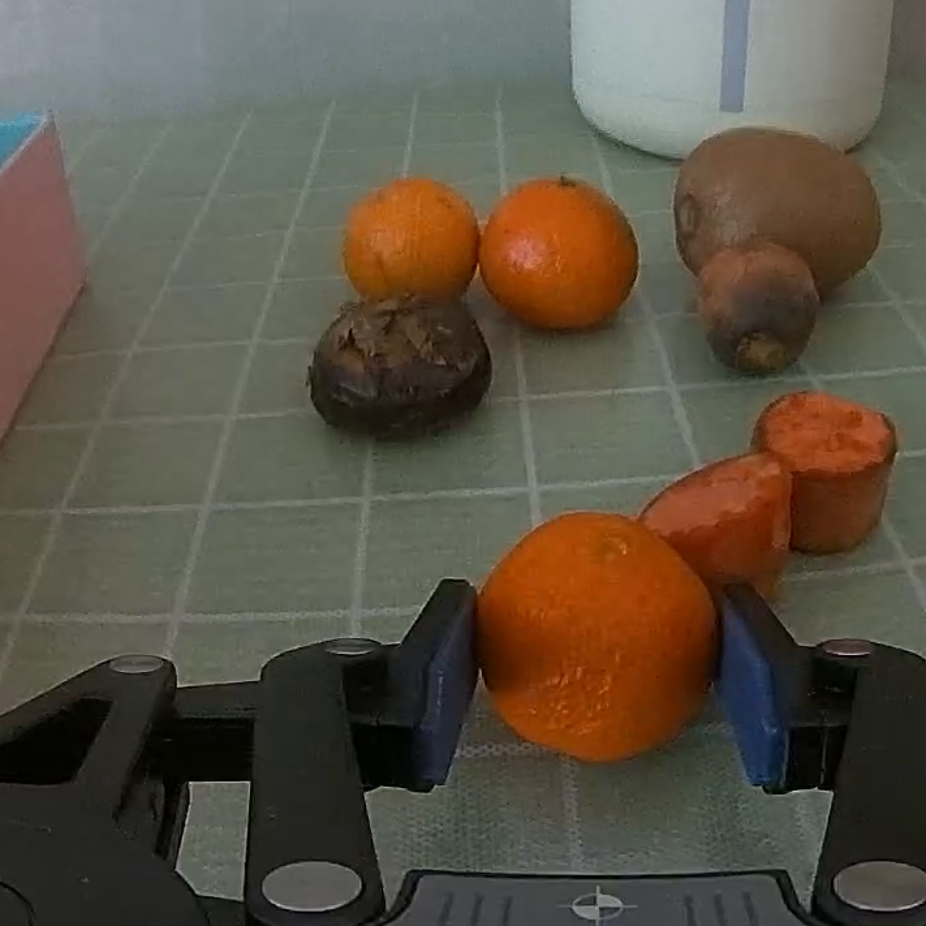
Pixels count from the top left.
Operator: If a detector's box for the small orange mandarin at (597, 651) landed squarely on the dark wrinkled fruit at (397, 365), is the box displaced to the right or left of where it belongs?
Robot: left
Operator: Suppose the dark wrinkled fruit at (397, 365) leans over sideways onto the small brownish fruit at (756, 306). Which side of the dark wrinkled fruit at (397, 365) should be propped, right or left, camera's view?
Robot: right
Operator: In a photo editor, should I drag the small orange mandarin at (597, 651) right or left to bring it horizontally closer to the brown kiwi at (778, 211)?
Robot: right
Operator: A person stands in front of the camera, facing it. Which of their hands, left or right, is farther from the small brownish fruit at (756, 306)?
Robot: right
